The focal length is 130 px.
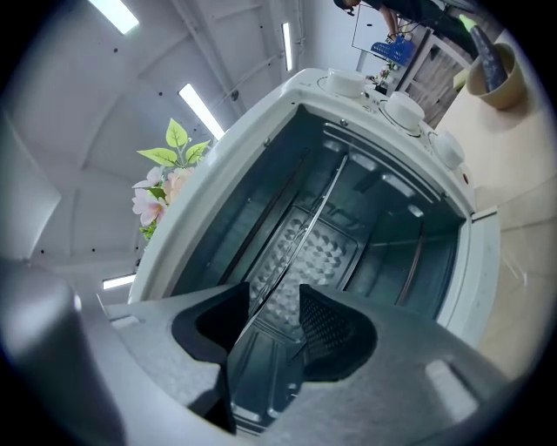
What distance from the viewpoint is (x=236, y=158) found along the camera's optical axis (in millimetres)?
83

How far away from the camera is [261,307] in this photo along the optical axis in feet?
0.932

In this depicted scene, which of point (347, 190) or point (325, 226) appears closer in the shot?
point (347, 190)

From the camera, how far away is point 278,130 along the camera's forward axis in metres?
0.096

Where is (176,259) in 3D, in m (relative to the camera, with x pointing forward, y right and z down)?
(0.073, -0.066, 0.026)

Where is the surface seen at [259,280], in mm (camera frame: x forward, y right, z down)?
(299, -40, 144)

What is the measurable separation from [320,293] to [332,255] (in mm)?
252

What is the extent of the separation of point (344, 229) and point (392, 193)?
0.181 meters

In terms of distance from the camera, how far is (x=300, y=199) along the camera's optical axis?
301mm

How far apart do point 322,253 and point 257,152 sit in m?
0.278

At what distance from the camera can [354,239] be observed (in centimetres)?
29.5

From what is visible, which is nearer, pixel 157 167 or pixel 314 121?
pixel 314 121

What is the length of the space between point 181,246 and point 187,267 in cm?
3.8

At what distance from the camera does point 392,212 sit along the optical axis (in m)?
0.148

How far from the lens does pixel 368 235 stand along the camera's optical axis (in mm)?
247

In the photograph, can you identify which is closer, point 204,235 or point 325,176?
point 204,235

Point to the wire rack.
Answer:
[304, 231]

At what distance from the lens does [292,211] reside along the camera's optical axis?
32.4cm
